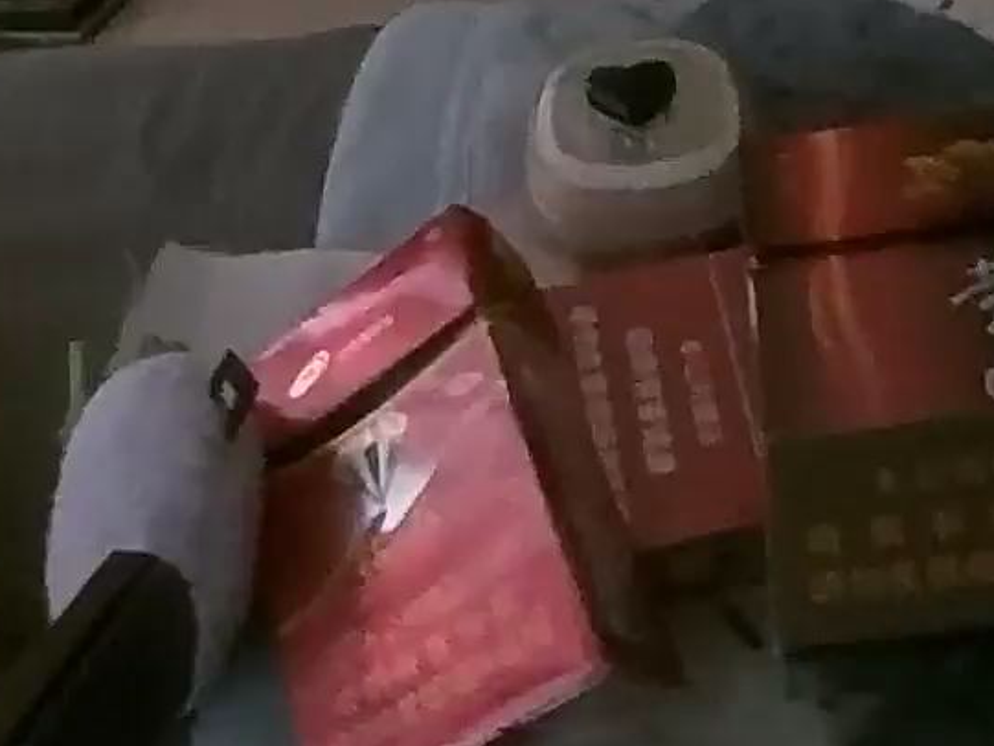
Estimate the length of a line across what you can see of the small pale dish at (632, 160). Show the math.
Actual span ≈ 4.5 cm
Opposite edges: (524, 170), (740, 135)
Span in the image = sqrt((740 - 524)^2 + (170 - 135)^2) = 219 px
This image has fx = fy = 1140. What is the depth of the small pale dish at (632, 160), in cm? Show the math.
Distance = focal length * actual span / span in the image = 1140 * 4.5 / 219 = 23.4 cm
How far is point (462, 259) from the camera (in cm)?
18.2
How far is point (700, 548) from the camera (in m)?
0.181
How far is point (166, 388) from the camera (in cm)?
18.2
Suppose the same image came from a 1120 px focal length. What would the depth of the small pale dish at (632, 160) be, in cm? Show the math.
Distance = focal length * actual span / span in the image = 1120 * 4.5 / 219 = 23.0 cm
